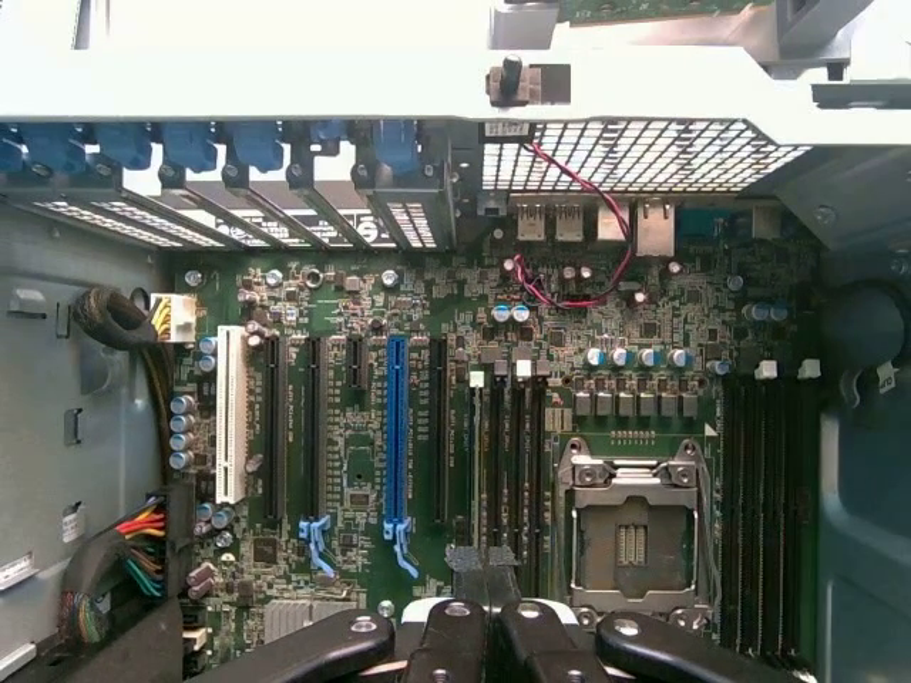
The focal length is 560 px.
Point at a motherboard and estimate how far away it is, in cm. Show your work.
Position in the image: (390, 411)
Edge pixels: (172, 444), (794, 429)
Size in pixels = sqrt((794 - 172)^2 + (444 - 429)^2) = 622 px
Physical size ≈ 30.6 cm
Depth = focal length * physical size / size in pixels = 560 * 30.6 / 622 = 27.5 cm
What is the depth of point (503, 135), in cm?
14.6
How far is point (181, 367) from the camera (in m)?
0.284
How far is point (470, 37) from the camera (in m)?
0.294
